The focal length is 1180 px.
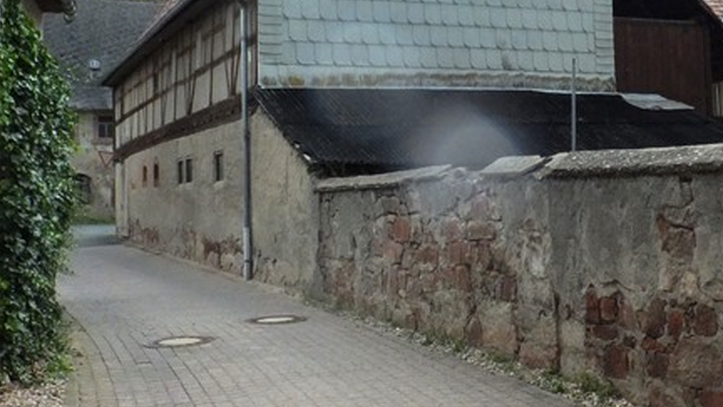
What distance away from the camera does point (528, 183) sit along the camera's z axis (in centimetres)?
871

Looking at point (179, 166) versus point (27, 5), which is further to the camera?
point (179, 166)

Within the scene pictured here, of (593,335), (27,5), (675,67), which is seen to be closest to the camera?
(593,335)

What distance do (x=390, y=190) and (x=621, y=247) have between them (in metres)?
4.81

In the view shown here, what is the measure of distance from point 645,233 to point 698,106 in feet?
50.6

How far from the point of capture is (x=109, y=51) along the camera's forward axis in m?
45.2

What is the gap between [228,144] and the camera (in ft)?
63.6

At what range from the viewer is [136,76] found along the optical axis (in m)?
29.9

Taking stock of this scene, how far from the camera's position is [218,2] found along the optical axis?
2001cm

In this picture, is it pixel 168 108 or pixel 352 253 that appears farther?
pixel 168 108

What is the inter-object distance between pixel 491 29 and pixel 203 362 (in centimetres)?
1072

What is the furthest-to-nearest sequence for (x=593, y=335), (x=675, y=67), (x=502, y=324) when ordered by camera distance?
(x=675, y=67) > (x=502, y=324) > (x=593, y=335)

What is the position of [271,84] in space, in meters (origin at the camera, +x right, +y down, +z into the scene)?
(-1.33, -1.78, 17.56)

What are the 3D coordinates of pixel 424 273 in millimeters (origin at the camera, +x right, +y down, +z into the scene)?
(589, 648, 11012)

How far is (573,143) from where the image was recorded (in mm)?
16706

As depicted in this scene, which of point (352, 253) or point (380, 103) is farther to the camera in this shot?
point (380, 103)

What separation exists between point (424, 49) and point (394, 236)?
7.44 meters

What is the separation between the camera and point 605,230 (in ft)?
24.8

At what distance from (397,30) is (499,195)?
31.9 feet

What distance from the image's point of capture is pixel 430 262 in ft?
35.5

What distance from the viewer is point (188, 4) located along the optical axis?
801 inches

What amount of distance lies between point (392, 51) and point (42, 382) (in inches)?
419

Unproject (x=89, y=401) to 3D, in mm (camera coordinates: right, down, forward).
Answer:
(-1863, 1348, 8357)
